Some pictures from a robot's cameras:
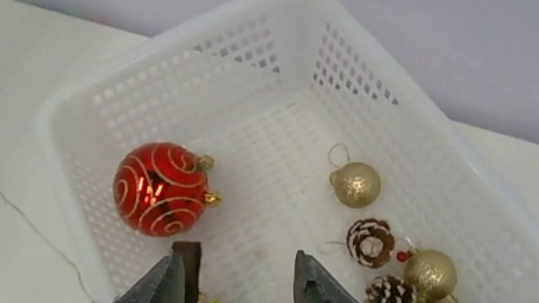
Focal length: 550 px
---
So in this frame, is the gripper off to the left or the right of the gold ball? left
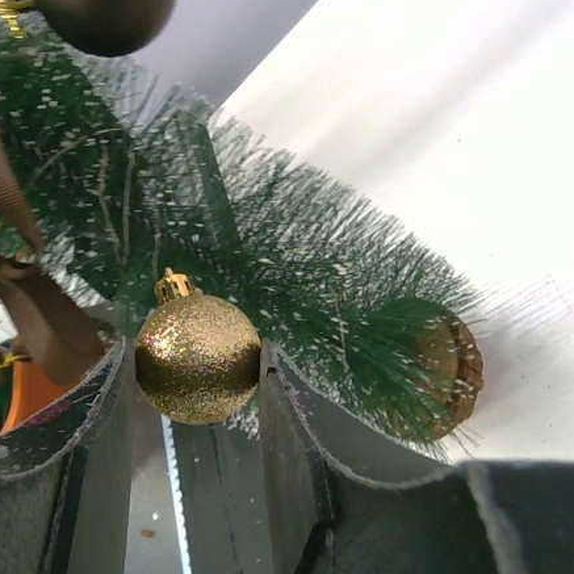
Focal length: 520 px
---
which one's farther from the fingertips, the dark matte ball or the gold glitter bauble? the dark matte ball
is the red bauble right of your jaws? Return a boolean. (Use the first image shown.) false
